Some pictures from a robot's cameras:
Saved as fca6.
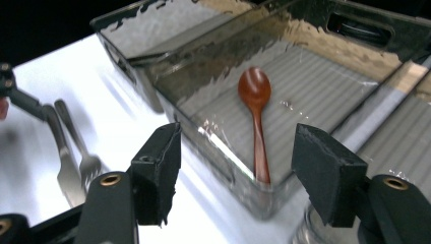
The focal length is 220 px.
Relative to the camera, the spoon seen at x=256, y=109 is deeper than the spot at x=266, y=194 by 11.8 cm.
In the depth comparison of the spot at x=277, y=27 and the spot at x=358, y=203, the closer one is the spot at x=358, y=203.
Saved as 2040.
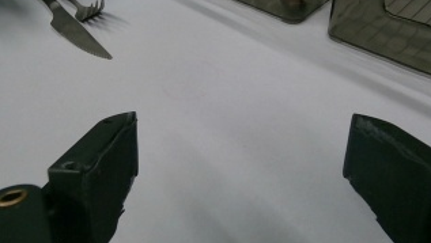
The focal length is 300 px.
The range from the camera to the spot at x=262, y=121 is 17.0 cm.
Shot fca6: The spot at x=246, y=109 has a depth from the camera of 27.6 cm.
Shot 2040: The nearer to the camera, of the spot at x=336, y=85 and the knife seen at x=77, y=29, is the spot at x=336, y=85.
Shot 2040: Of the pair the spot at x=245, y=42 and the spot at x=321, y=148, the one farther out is the spot at x=245, y=42.
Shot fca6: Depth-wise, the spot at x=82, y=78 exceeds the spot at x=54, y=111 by 4.8 cm.
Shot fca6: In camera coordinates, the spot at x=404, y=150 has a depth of 22.0 cm.
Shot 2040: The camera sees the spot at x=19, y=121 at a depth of 19.9 cm.
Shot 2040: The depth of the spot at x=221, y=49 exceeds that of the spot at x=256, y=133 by 5.3 cm.
